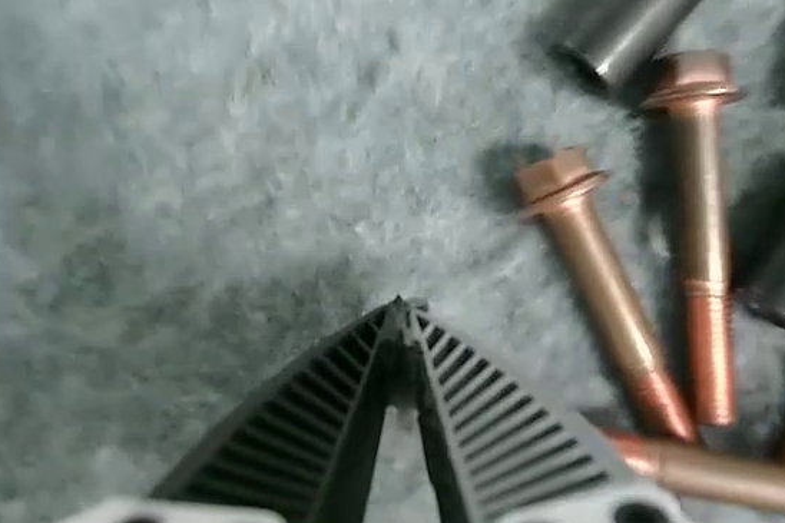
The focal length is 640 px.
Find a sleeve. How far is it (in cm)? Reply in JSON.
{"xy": [642, 2], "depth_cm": 12.6}
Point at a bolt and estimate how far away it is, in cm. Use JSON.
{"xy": [600, 294], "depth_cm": 12.8}
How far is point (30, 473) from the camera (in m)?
0.144
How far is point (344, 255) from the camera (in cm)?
14.1
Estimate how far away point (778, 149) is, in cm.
13.4
